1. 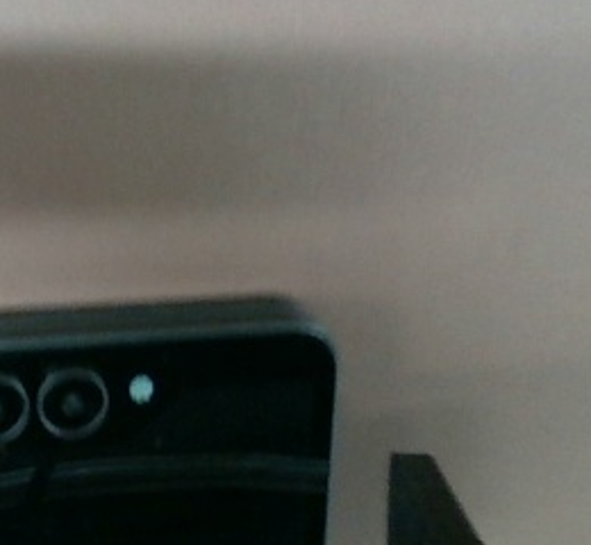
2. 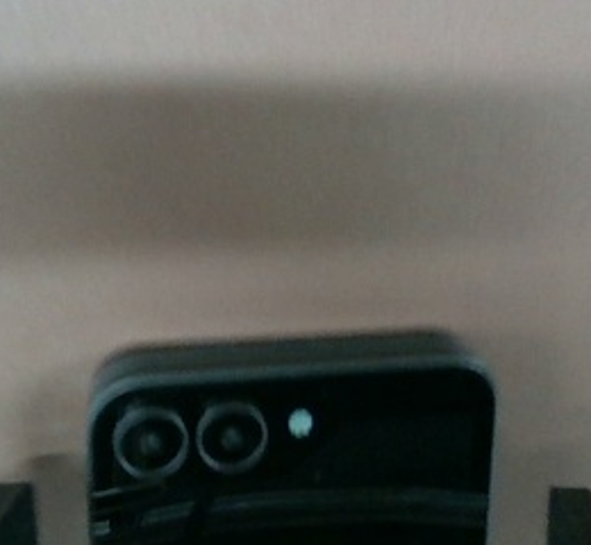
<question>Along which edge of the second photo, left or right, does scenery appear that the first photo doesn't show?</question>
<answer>left</answer>
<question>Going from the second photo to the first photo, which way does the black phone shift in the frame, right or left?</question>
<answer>left</answer>
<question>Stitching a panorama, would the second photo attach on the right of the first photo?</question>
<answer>no</answer>
